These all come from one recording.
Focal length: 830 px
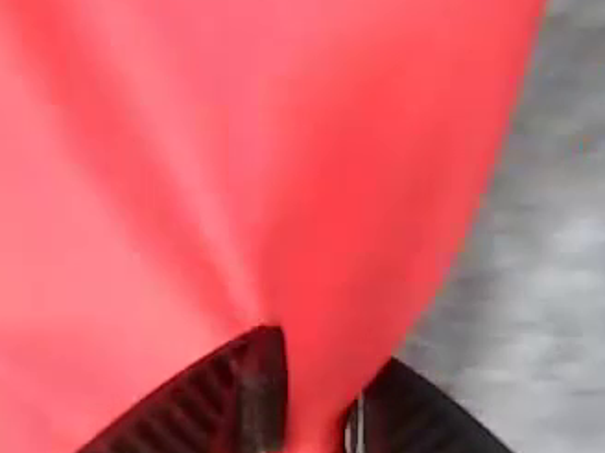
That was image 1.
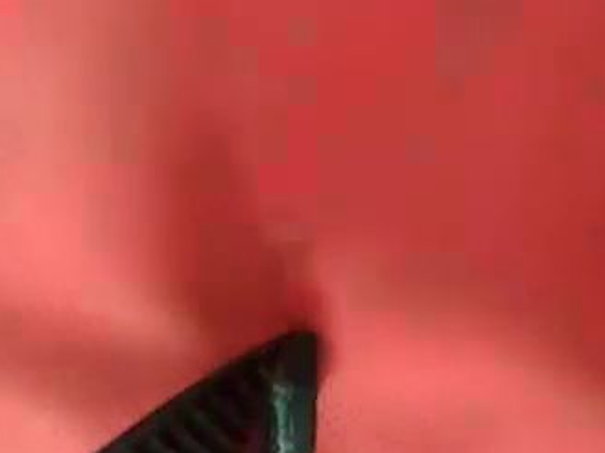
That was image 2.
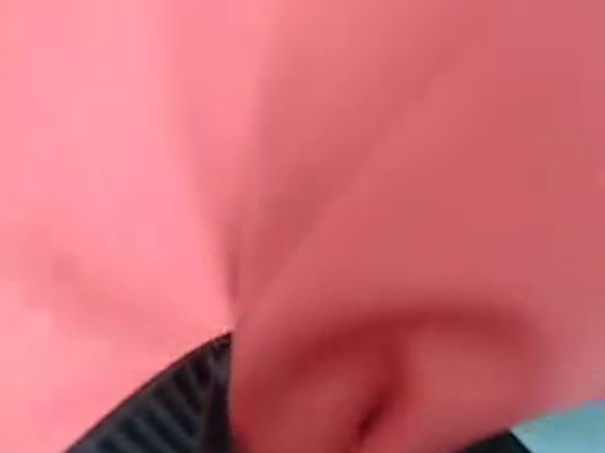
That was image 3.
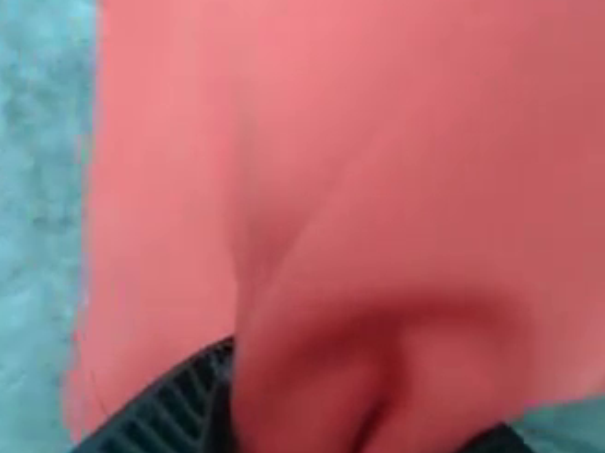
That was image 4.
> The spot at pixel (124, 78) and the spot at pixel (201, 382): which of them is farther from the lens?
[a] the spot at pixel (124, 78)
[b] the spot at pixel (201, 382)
a
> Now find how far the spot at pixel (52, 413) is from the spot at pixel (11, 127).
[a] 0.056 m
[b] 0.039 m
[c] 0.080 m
c
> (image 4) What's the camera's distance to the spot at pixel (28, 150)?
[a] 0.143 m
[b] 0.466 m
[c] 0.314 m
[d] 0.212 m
d
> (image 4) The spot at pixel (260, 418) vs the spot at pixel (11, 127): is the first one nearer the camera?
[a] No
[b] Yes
b
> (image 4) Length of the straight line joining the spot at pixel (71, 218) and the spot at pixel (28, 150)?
0.020 m.
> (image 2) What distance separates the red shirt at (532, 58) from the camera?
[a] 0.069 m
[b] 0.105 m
b
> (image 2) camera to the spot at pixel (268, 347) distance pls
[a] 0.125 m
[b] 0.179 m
a
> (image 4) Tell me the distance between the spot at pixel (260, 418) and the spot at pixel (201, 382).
0.010 m.
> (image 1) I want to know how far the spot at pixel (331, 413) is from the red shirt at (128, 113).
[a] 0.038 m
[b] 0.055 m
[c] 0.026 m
b
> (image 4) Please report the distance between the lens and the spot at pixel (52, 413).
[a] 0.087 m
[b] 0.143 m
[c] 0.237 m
c
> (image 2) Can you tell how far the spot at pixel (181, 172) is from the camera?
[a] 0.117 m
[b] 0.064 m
a
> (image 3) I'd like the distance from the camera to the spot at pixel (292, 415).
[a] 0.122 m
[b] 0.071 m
a
